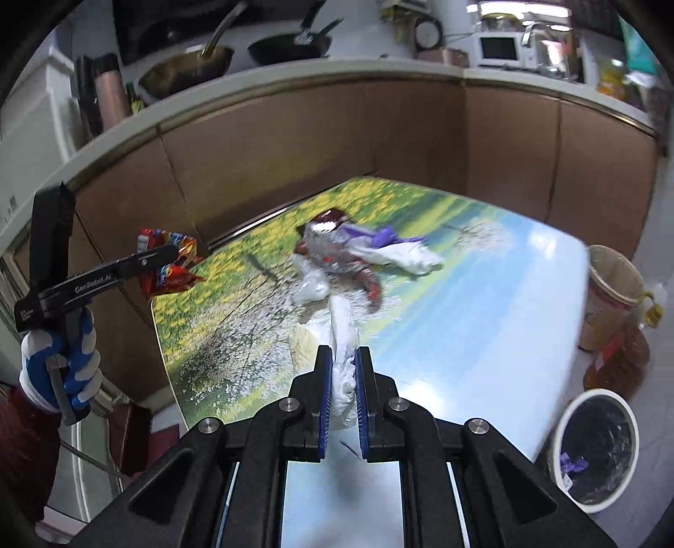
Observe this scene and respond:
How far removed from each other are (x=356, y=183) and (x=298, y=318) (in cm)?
45.0

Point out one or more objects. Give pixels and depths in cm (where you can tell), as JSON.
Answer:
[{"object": "white plastic bag", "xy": [342, 337], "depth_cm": 12.3}, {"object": "black liner", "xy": [598, 447]}, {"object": "beige basket", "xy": [611, 278]}, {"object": "oil bottle", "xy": [619, 354]}, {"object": "table", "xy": [484, 295], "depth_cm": 28.3}]

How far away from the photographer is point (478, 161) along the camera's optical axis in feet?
3.293

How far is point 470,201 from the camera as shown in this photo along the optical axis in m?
0.464

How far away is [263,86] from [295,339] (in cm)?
61.9

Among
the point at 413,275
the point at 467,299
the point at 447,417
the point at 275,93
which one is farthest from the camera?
the point at 275,93

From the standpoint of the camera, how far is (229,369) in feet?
0.880

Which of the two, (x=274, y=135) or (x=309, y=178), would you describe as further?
(x=309, y=178)

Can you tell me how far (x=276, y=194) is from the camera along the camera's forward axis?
0.641m

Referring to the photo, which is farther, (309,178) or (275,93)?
(309,178)

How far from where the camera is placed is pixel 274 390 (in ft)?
0.790

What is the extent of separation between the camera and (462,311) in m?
0.272

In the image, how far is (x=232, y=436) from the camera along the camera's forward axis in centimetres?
6.5

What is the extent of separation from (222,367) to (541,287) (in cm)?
41.0

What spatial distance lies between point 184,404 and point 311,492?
0.176 m

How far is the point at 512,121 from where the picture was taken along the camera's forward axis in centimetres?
73.6

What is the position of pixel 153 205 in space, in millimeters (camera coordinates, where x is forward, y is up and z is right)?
(457, 187, -433)

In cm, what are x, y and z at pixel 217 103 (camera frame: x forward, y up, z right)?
(42.8, 41.4, -28.2)
